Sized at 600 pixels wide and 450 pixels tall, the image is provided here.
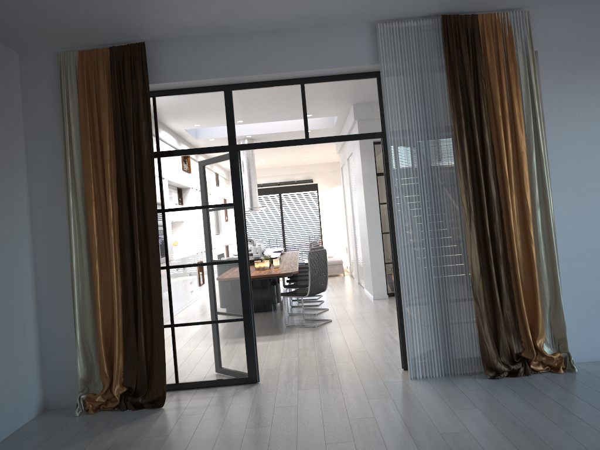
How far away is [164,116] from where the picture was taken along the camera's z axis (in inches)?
186

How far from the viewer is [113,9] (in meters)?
3.82

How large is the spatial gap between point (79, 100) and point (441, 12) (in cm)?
317

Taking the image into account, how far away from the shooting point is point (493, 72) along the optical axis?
440 centimetres

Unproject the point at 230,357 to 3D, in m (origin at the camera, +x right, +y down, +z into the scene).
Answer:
(-0.62, 1.31, 4.65)

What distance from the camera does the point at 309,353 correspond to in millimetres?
5545

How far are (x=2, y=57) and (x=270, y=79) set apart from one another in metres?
2.22

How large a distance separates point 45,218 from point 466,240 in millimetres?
3561

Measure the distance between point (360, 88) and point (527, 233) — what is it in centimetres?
191

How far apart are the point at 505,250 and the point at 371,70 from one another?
6.41 feet

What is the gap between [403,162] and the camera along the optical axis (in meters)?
4.43

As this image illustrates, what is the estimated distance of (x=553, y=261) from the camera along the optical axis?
14.2ft

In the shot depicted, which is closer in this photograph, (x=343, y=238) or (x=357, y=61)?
(x=357, y=61)

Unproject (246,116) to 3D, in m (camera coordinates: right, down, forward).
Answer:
(-0.48, -0.86, 4.71)

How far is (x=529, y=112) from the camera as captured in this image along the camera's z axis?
4.41 metres

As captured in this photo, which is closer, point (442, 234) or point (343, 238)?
point (442, 234)

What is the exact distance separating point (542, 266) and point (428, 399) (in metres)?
1.51

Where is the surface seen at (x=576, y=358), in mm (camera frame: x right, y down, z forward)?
(2362, 1253, 4432)

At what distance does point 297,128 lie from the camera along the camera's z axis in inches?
185

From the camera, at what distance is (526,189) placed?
434 cm

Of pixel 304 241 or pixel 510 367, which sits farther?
pixel 304 241
